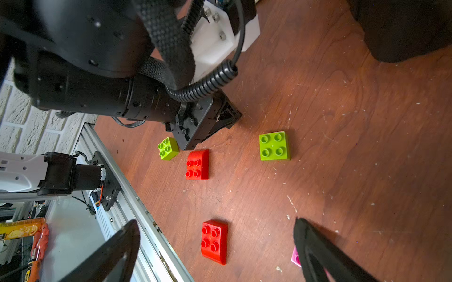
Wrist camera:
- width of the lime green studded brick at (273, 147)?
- 33 mm.
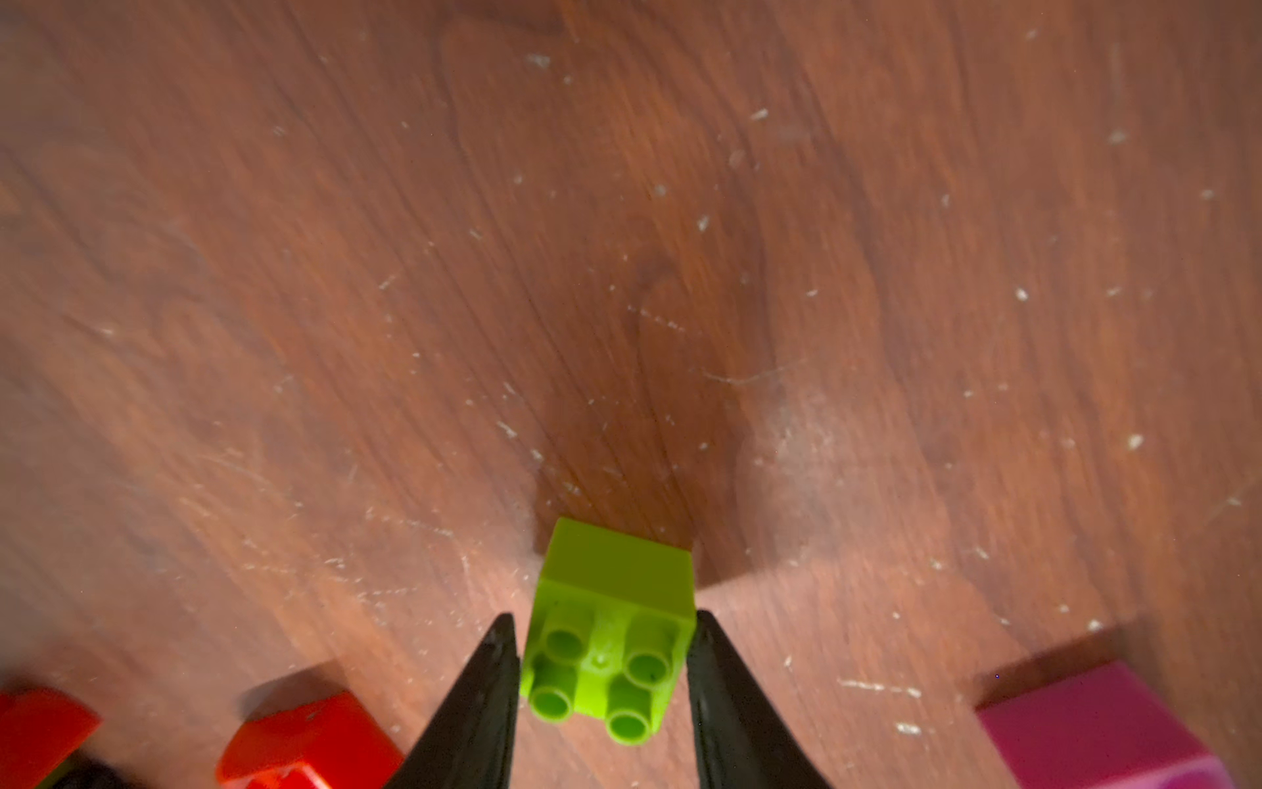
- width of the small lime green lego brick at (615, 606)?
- 32 mm.
